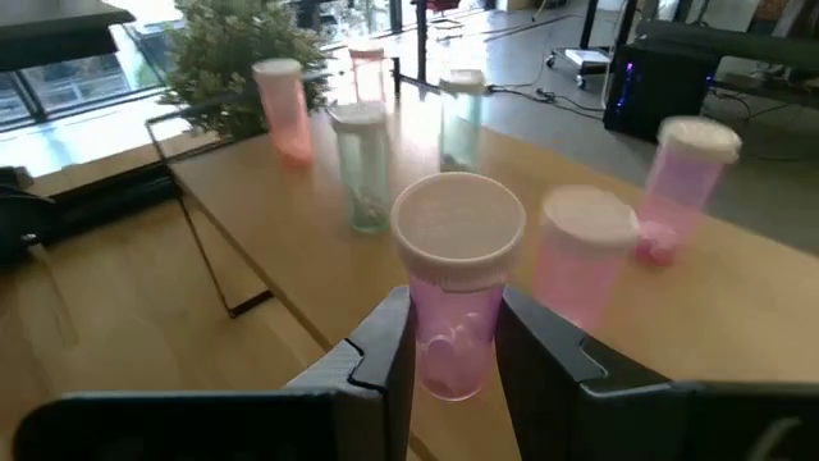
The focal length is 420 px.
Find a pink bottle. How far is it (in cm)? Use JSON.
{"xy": [700, 145], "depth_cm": 15.5}
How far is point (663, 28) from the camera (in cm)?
222.7
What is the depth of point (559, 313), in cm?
13.8
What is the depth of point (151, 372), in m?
0.316
